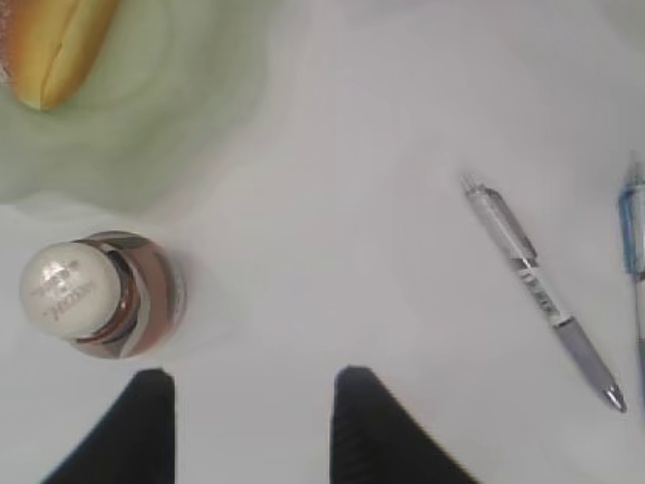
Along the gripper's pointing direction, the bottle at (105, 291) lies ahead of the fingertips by 13 centimetres.
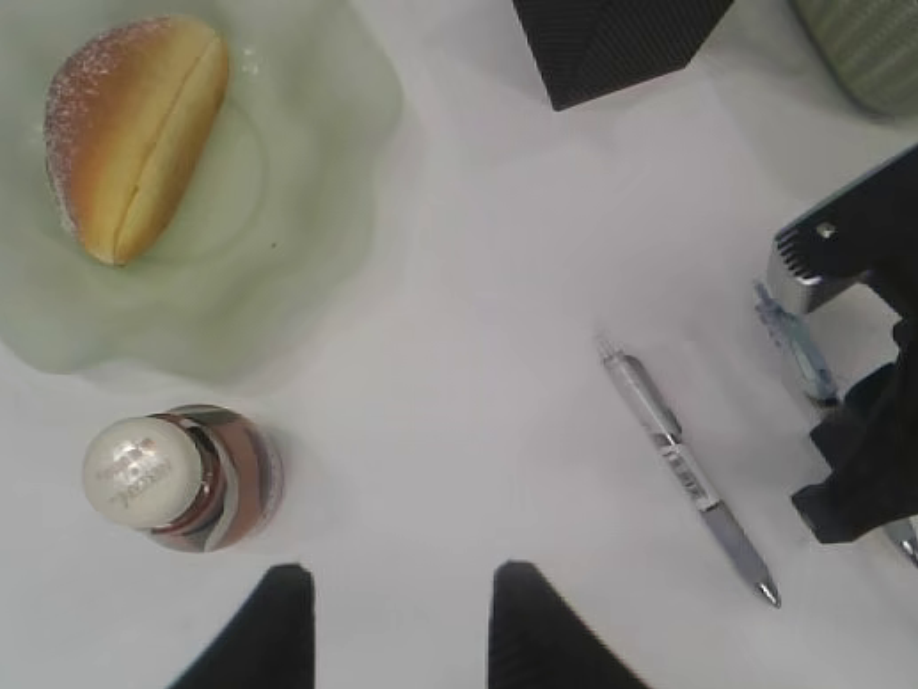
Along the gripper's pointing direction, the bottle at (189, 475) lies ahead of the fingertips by 13 centimetres.
